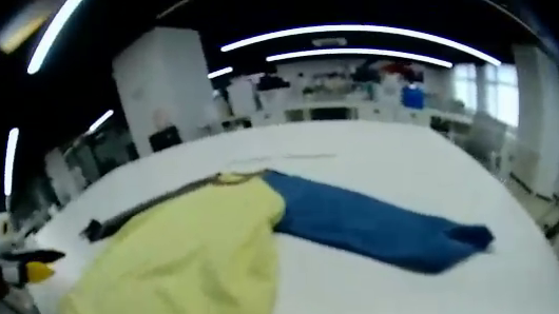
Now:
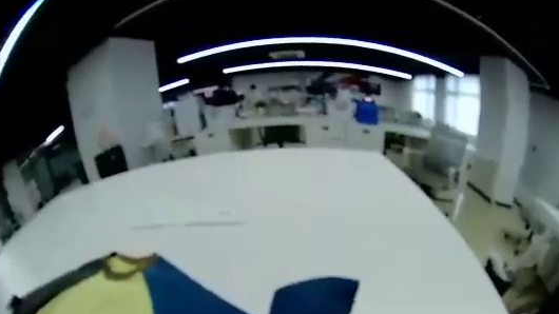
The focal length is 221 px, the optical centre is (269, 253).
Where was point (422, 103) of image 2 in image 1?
[463, 92]
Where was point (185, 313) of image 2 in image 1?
[309, 192]
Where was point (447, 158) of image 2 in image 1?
[489, 143]
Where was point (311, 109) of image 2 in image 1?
[357, 94]
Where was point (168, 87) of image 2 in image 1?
[215, 74]
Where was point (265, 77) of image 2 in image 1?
[309, 65]
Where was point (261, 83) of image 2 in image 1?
[305, 70]
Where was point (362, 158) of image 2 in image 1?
[414, 129]
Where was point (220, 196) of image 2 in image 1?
[306, 144]
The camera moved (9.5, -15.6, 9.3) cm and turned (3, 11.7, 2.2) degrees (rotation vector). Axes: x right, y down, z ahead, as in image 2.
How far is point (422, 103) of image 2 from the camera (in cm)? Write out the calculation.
Match in image 1: (463, 92)
Lens distortion: too large to triangulate
Estimated depth: about 391.4 cm
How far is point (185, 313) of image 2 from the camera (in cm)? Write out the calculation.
Match in image 1: (309, 192)
Lens distortion: too large to triangulate
Estimated depth: about 25.5 cm
